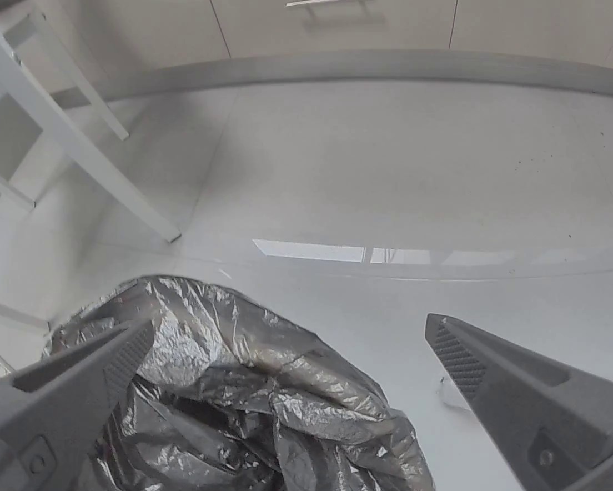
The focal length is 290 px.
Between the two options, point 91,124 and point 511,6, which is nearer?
point 511,6

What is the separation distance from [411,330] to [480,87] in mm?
552

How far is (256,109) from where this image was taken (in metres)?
0.60

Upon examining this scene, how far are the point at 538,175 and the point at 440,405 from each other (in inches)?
16.43

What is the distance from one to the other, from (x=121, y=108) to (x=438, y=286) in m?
0.92

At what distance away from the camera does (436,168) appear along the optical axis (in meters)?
0.48

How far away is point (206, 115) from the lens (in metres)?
0.61

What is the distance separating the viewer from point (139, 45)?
48.5 cm

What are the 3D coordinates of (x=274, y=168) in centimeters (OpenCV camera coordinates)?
(-5.9, -14.2, 52.2)

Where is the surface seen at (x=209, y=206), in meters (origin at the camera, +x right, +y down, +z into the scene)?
(-0.178, -0.067, 0.508)

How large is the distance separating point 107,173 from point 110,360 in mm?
335

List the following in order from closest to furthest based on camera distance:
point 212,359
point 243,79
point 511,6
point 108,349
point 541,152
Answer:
point 108,349, point 212,359, point 511,6, point 541,152, point 243,79

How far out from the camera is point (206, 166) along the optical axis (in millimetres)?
547

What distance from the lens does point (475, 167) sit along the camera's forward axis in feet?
1.52

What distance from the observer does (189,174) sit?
1.792 ft

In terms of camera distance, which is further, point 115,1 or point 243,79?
point 243,79

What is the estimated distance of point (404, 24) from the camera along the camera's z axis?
0.41m

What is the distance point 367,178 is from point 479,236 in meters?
0.21

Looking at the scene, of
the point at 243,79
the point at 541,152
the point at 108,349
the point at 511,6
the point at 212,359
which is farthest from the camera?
the point at 243,79

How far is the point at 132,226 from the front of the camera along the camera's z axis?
0.51 m

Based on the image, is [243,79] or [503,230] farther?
[243,79]

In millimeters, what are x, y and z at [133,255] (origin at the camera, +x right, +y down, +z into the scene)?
(-316, 31, 484)

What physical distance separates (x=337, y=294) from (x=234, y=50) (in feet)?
1.70
